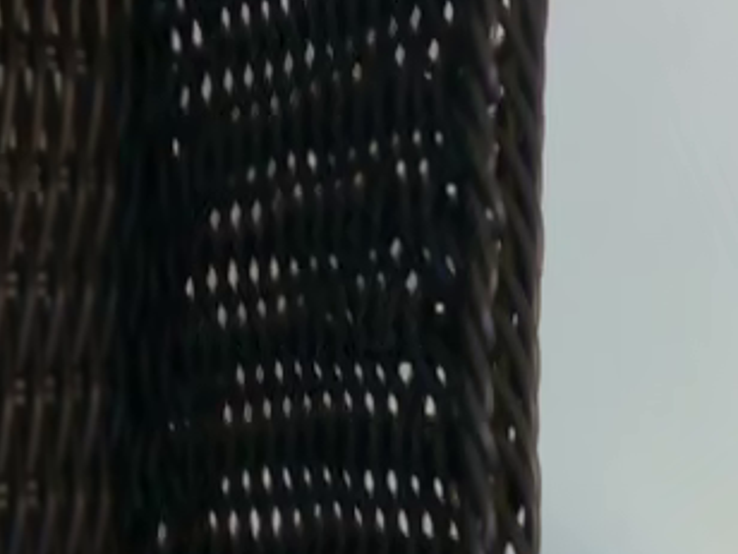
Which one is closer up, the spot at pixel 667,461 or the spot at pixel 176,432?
The spot at pixel 176,432.

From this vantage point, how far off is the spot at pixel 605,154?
38.7 cm.

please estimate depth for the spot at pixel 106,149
31.4 cm.

